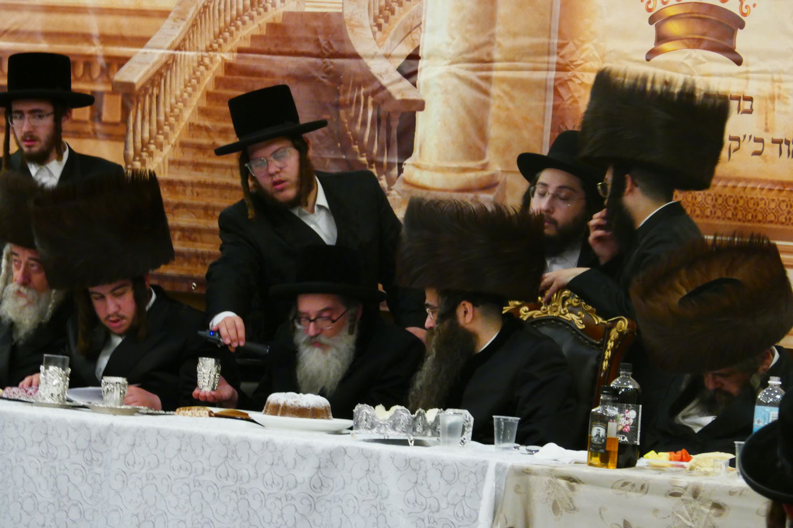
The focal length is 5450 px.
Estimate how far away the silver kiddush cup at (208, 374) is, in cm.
1590.0
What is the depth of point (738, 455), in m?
14.563
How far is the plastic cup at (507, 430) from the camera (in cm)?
1475.0
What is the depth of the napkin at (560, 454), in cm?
1502.9
